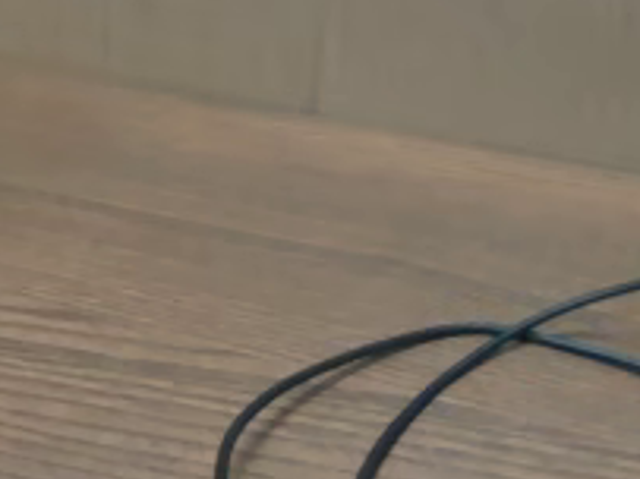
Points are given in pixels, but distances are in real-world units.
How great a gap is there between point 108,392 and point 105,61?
0.340m

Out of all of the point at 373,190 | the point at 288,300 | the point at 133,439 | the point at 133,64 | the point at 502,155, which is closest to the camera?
the point at 133,439

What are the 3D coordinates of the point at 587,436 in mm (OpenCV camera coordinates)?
(104, 76, 406)

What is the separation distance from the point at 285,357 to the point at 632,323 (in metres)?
0.165

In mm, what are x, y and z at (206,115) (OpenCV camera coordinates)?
(-72, -80, 647)

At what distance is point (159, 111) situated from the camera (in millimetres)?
646

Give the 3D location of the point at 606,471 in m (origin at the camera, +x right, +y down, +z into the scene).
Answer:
(0.106, 0.085, 0.389)

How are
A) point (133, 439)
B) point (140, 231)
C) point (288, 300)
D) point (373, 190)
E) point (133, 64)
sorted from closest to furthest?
1. point (133, 439)
2. point (288, 300)
3. point (140, 231)
4. point (373, 190)
5. point (133, 64)

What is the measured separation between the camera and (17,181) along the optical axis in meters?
0.549

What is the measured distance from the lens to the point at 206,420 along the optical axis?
0.395 m

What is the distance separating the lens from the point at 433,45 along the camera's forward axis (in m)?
0.619

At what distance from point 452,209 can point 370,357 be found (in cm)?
14.8

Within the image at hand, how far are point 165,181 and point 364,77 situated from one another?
0.504 ft

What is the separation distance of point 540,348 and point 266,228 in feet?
0.502

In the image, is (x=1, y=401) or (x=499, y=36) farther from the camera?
(x=499, y=36)

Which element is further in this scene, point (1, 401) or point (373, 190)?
point (373, 190)

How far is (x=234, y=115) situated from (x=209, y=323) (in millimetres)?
231

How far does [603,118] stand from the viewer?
2.002 feet

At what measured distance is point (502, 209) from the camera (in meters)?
0.566

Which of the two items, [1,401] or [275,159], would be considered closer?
[1,401]

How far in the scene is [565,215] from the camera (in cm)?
56.5

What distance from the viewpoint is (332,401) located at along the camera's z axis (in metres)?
0.412

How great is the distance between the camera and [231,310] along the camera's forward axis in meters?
0.461
